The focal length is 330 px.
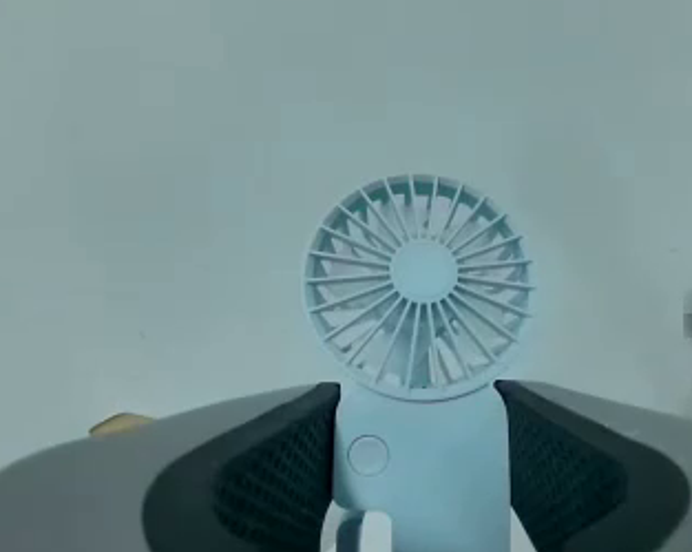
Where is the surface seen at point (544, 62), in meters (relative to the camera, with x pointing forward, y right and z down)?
(0.677, 0.527, -0.576)

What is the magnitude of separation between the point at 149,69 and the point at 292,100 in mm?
378

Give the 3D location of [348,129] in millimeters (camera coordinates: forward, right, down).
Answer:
(695, -4, -323)

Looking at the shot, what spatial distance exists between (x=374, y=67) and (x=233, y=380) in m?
0.78

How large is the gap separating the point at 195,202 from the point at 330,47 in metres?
0.47

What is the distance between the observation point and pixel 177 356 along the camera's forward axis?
74.9 cm

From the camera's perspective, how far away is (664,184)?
0.72m

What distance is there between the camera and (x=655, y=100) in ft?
2.25

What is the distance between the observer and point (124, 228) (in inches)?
28.38

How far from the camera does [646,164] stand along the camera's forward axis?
70.9cm

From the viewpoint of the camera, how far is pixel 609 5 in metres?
0.65

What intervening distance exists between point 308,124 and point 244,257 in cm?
32.0

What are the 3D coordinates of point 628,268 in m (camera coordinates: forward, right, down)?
(0.741, 0.794, 0.010)

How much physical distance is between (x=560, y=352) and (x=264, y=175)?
2.760 ft

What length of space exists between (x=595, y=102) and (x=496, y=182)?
1.441 ft

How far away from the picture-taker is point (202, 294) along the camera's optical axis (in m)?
0.73

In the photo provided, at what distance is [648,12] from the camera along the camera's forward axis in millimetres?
646

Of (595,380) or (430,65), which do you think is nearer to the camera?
(430,65)

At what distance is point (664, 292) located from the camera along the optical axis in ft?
2.48
